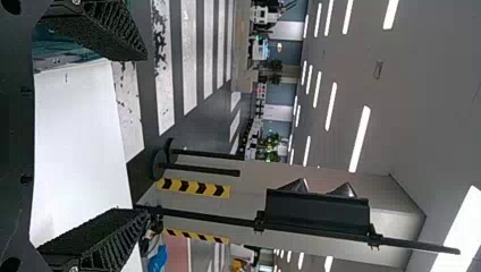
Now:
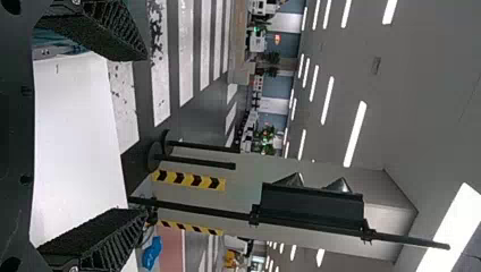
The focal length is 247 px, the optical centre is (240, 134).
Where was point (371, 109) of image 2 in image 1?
[374, 113]
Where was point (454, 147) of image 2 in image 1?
[460, 150]
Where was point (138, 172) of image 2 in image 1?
[144, 181]
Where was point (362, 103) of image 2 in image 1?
[366, 108]
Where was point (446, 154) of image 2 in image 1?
[452, 157]
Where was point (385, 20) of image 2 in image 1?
[385, 25]
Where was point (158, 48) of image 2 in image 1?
[162, 58]
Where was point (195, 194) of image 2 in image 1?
[200, 201]
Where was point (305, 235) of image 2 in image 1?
[311, 241]
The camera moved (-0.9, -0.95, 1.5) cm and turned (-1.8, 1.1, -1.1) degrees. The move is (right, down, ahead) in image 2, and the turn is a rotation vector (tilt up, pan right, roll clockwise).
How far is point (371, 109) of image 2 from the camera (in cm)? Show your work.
Match in image 1: (374, 113)
Lens distortion: small
With the camera's turn undone = (374, 113) rotated by (1.8, -1.1, 1.1) degrees = (369, 108)
Parallax in x = 369 - 371 = -2 px, too small to triangulate
Estimated depth ≈ 366.1 cm
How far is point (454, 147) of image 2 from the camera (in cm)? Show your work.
Match in image 1: (460, 150)
Lens distortion: small
With the camera's turn undone = (460, 150) rotated by (1.8, -1.1, 1.1) degrees = (451, 146)
Parallax in x = 451 - 454 = -3 px, too small to triangulate
Estimated depth ≈ 201.3 cm
